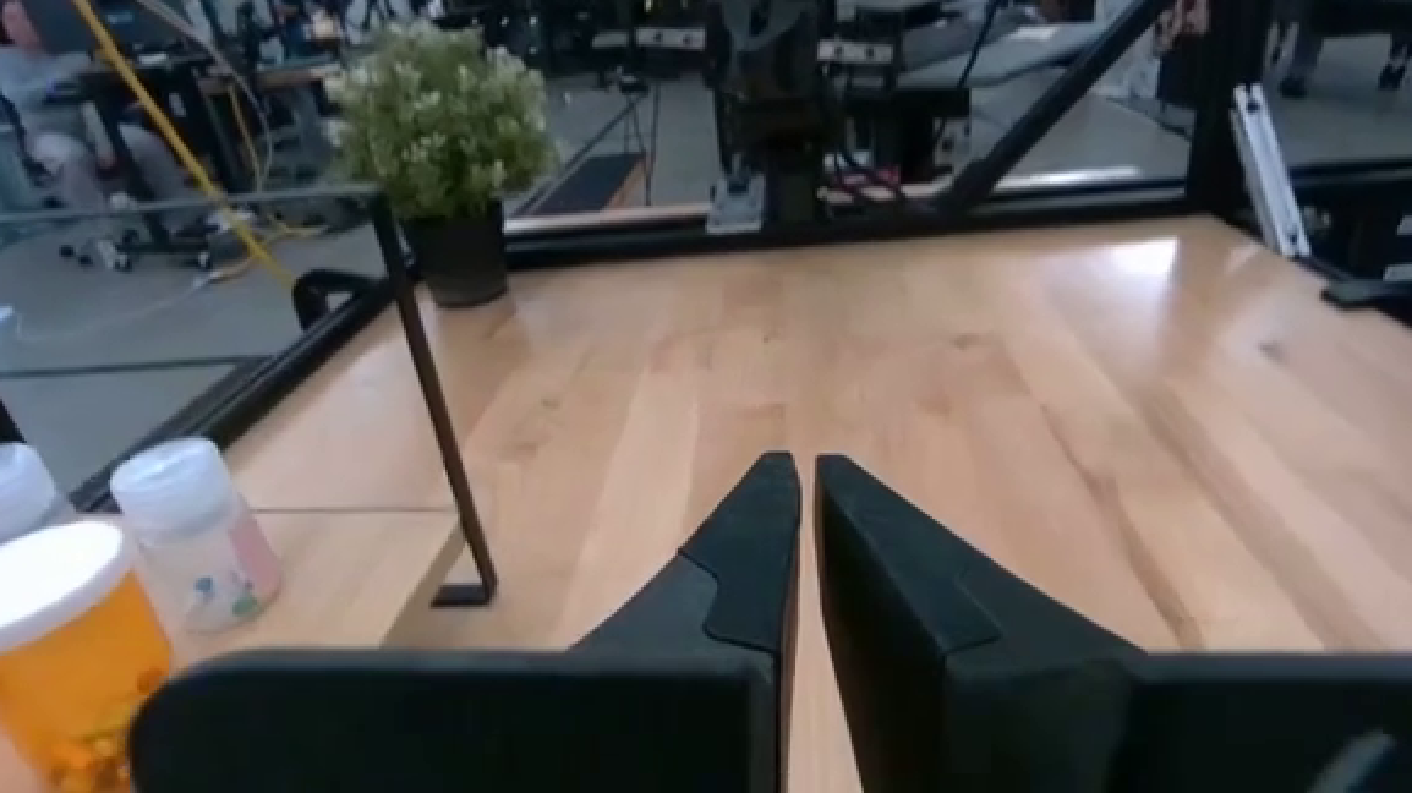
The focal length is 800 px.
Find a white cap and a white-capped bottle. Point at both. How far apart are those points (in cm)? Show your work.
White cap: at (170, 485), depth ≈ 25.5 cm
White-capped bottle: at (214, 569), depth ≈ 26.8 cm
Gap across the image ≈ 3.1 cm
Depth gap = 26.8 - 25.5 = 1.3 cm
Distance = √(gap across the image² + depth gap²) = √(3.1² + 1.3²) = 3.4 cm
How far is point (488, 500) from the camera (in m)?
0.413
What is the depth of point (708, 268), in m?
0.697
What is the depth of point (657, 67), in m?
0.554
